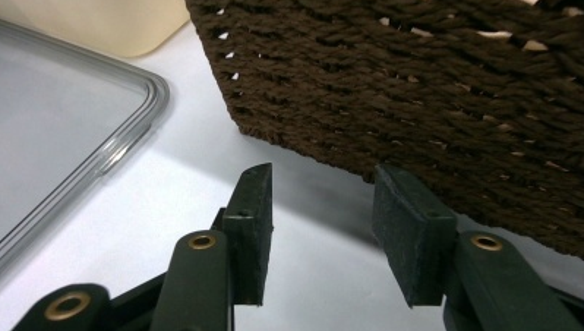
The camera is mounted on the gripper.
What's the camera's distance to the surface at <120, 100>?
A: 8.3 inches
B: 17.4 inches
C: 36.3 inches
A
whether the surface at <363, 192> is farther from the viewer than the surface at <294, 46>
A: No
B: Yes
B
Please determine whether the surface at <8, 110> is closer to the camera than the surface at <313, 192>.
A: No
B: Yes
A
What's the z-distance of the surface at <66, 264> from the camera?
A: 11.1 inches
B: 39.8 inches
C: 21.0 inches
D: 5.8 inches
D
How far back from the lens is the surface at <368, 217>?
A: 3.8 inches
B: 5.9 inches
B
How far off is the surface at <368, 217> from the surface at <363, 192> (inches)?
0.5 inches
